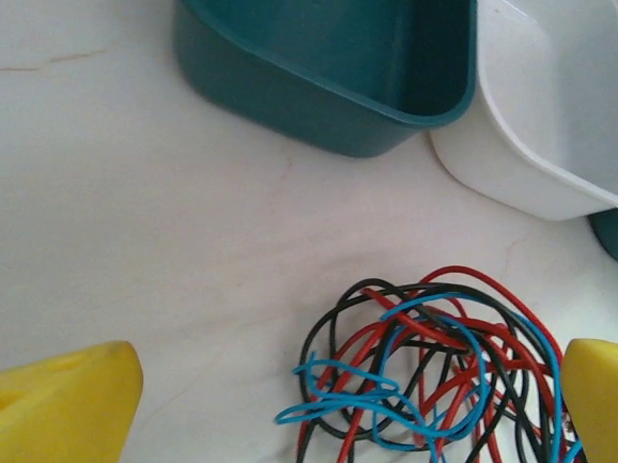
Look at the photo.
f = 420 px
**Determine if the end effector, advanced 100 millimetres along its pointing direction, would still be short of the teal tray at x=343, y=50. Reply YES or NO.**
YES

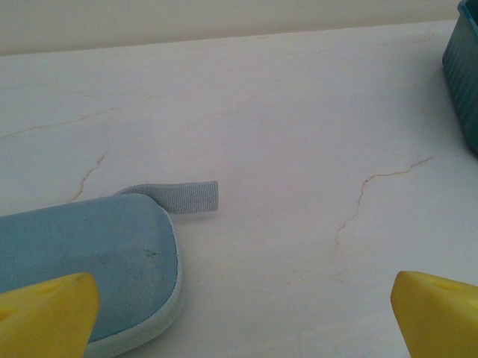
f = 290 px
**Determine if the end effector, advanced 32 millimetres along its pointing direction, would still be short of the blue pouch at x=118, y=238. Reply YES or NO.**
YES

